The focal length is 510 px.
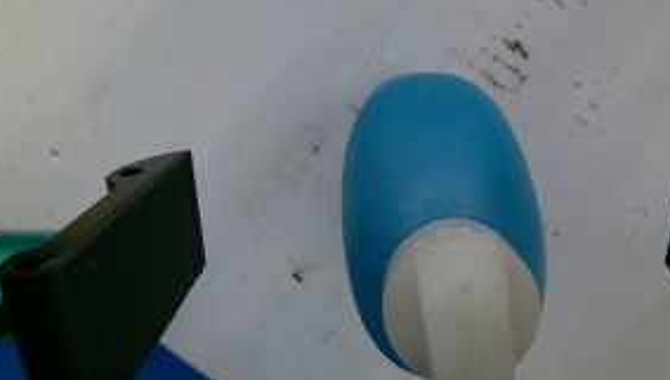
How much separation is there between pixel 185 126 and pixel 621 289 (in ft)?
0.886

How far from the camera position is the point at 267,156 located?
29.5 cm

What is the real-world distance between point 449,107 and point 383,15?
0.159 metres

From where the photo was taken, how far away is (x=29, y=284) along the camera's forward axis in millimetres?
65

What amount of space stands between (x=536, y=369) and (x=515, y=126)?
0.488 feet

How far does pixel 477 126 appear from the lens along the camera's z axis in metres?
0.130

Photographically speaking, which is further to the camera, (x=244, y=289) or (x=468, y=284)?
(x=244, y=289)

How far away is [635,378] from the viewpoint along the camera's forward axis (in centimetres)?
30.0

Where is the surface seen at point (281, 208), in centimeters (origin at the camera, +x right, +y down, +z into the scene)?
(-3.0, 1.0, 30.0)

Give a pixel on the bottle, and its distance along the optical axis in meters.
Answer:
[444, 232], 0.106 meters

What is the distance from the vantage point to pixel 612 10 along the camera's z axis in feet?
0.850

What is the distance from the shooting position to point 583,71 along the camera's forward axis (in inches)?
10.52

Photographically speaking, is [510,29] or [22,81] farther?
[22,81]

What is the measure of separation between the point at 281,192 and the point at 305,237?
0.029 meters

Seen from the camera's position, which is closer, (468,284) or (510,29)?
(468,284)

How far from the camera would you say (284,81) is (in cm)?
28.5

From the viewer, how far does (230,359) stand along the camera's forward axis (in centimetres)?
32.3

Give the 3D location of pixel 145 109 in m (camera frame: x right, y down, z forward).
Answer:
(-0.105, -0.045, 0.296)
